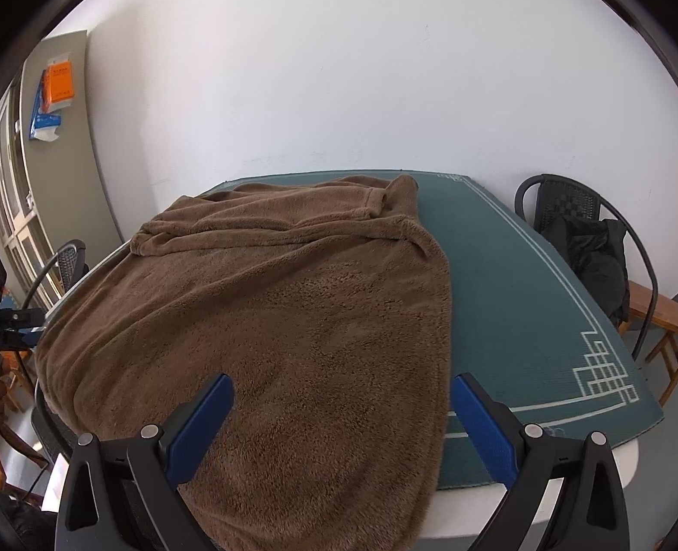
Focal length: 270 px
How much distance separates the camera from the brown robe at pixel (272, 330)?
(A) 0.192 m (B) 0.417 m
A
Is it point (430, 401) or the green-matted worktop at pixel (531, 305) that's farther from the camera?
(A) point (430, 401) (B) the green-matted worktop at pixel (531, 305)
B
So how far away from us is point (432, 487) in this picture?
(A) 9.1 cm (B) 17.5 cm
A
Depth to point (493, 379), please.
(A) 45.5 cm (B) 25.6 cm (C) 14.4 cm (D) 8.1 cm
C
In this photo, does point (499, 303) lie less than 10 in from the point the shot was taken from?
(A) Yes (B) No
A
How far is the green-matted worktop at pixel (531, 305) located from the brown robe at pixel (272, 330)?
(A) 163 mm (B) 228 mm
B
